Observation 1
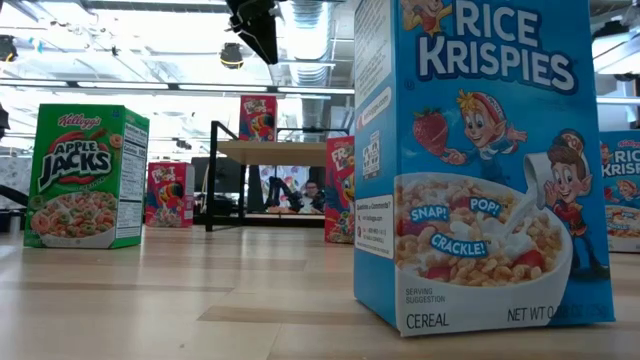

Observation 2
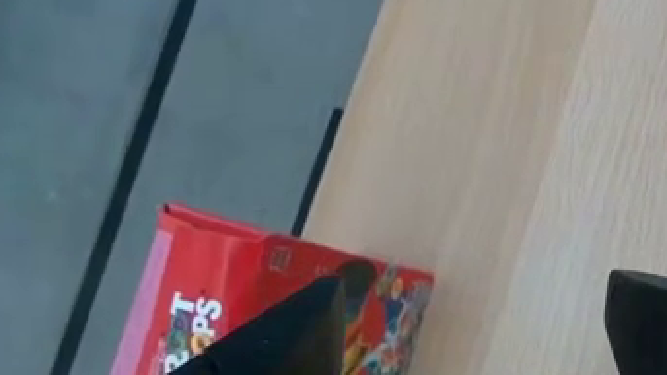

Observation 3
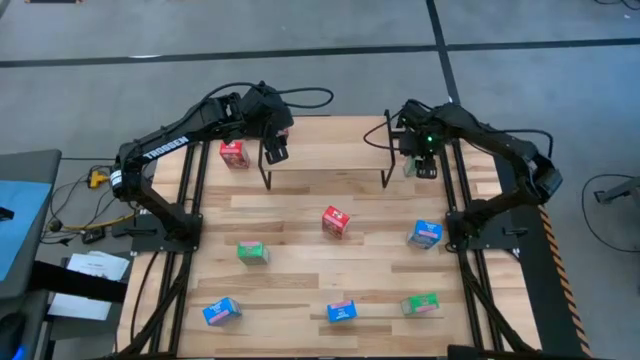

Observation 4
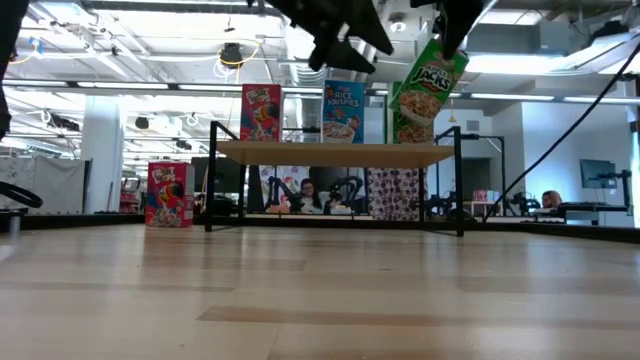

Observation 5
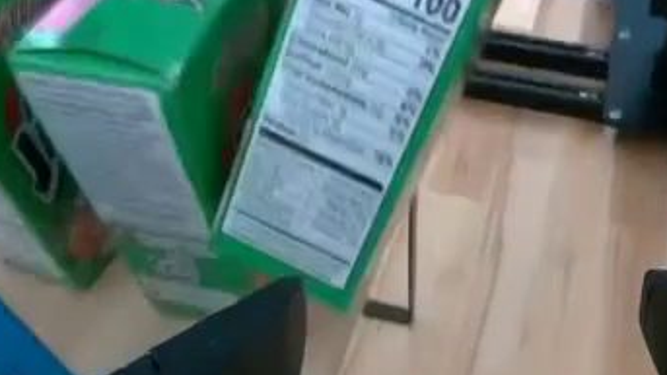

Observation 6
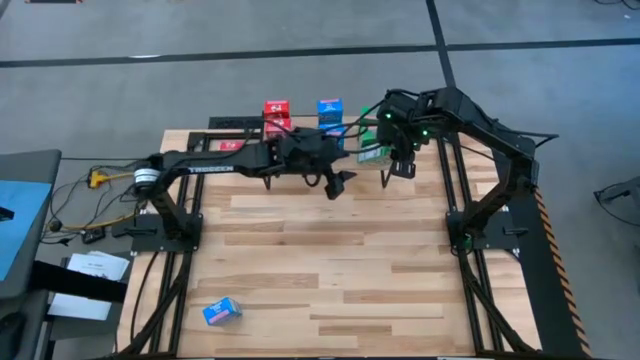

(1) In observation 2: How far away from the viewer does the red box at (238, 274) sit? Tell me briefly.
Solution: Estimated at 17.8 cm.
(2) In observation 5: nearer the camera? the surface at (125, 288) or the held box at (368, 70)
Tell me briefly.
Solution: Pretty sure it's the held box at (368, 70).
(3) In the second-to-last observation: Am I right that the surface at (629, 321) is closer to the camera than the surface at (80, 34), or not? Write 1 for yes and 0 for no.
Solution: 0
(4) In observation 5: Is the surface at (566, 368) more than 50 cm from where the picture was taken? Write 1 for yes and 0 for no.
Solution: 0
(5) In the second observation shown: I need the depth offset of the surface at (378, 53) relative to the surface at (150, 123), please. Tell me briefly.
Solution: My estimate is -156.6 cm.
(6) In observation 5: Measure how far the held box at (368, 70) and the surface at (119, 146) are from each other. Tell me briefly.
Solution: Roughly 6.8 cm in a straight line.
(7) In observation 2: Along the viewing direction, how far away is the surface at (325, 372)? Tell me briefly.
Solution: Roughly 9.2 cm from the viewpoint.
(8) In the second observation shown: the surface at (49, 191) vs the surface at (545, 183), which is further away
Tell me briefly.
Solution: That would be the surface at (49, 191).
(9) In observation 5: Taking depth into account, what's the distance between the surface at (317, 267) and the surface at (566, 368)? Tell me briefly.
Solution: Best guess: 25.6 cm.
